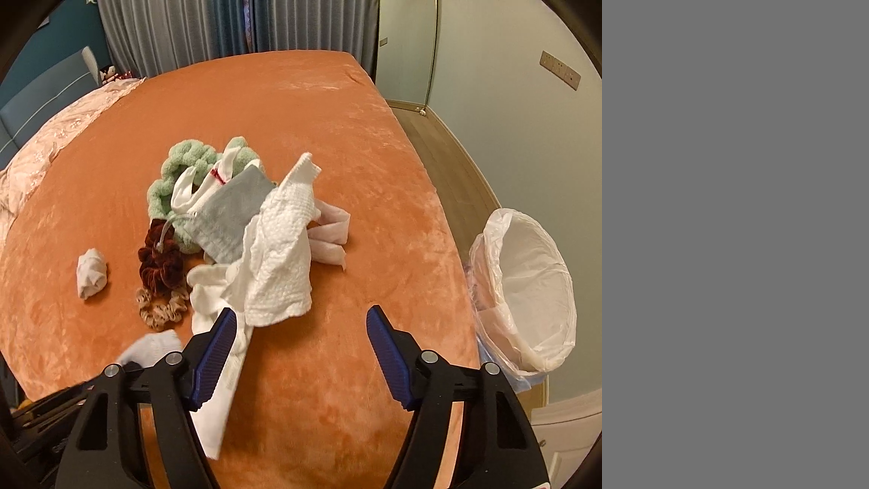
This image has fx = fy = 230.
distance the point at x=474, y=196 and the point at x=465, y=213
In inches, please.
Around 7.4 in

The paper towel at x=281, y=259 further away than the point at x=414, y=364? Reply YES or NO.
YES

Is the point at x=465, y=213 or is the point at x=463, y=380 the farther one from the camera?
The point at x=465, y=213

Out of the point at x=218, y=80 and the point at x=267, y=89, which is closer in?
The point at x=267, y=89

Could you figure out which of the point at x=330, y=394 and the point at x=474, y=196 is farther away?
The point at x=474, y=196

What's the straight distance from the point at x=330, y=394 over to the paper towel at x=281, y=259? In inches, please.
Around 5.0 in

